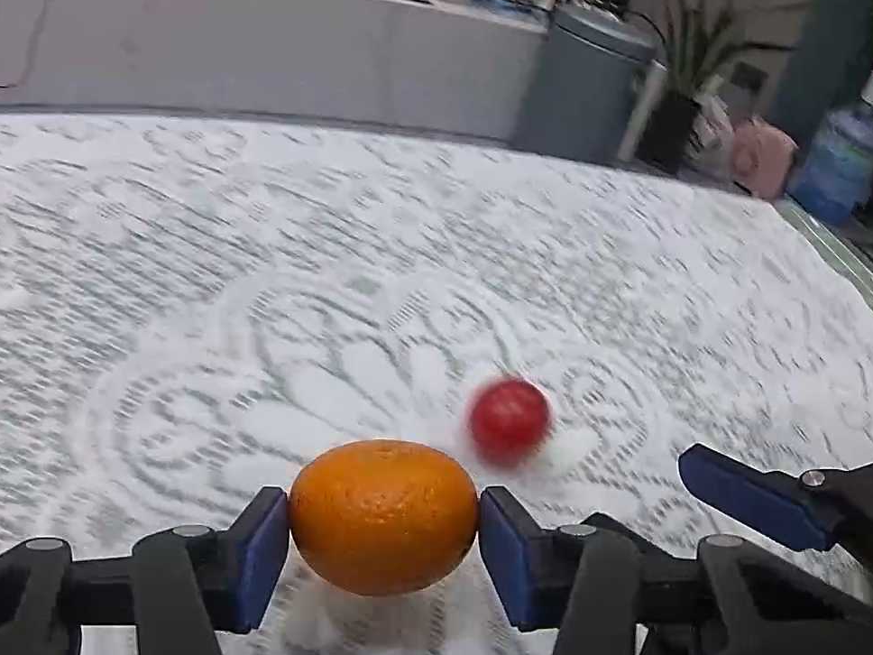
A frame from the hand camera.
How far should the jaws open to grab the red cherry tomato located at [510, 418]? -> Roughly 3.0 cm.
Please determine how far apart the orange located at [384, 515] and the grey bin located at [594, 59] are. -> Roughly 141.2 cm.
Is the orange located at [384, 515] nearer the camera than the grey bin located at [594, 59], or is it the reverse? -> The orange.
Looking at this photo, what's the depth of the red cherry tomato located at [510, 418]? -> Roughly 22.9 cm.
